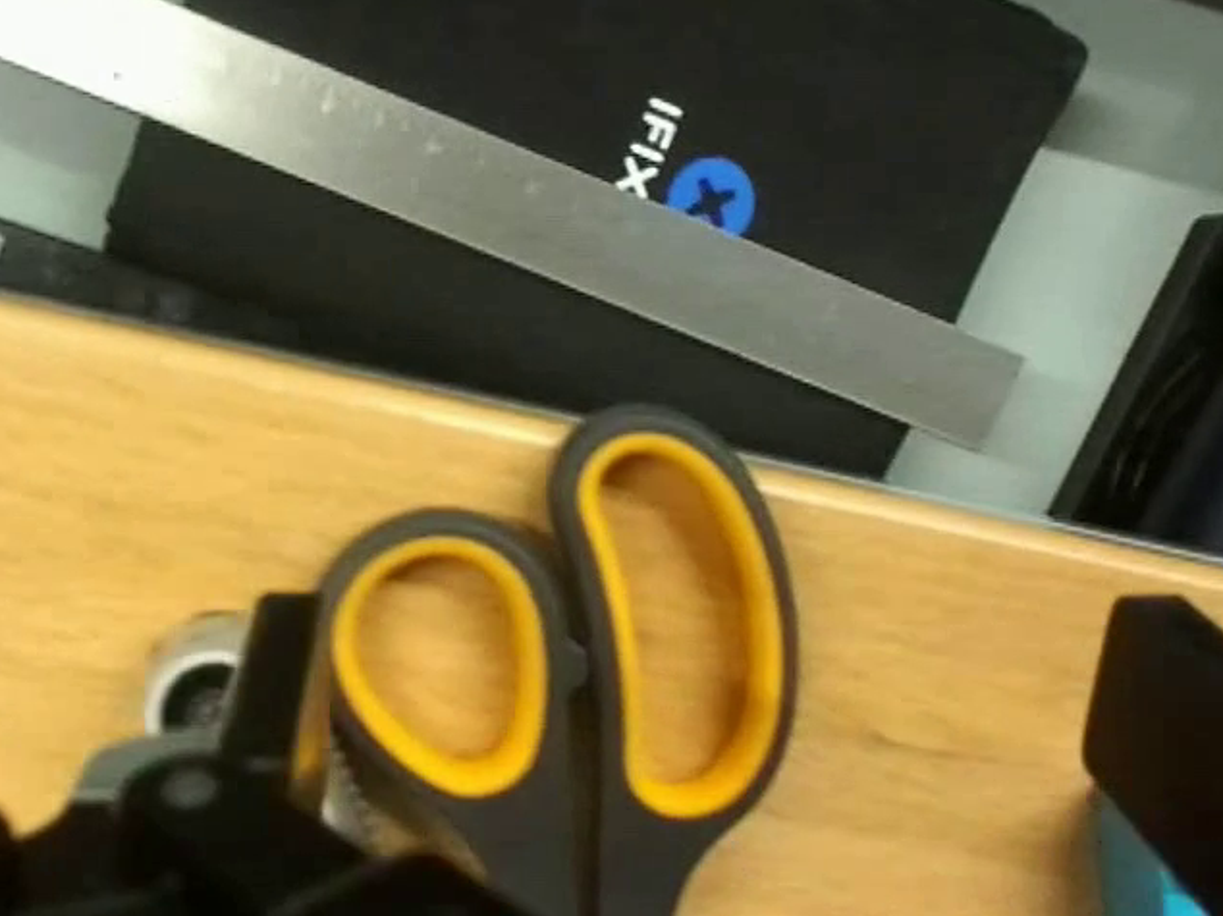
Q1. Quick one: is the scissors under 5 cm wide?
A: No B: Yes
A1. A

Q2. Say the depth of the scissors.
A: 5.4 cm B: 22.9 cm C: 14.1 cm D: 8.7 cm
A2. B

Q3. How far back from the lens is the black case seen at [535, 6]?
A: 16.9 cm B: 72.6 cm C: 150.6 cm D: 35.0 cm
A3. D

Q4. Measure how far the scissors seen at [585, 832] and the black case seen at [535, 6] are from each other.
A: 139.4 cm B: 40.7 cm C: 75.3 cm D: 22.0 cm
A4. D

